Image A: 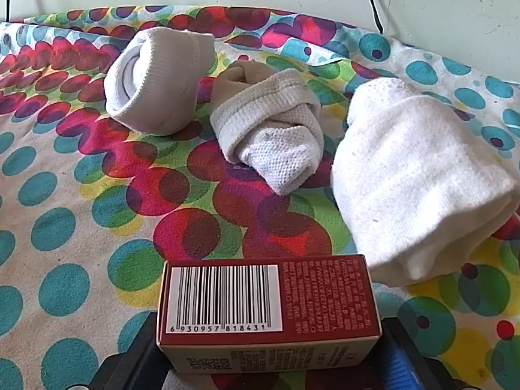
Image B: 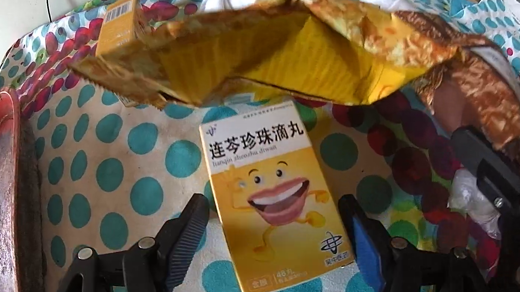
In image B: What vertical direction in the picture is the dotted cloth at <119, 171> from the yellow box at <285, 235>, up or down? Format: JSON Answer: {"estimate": "up"}
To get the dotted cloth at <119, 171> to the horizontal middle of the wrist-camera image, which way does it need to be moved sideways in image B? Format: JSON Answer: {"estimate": "right"}
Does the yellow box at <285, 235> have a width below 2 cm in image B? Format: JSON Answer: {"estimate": false}
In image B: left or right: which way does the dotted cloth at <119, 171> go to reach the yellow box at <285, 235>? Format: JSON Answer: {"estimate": "right"}
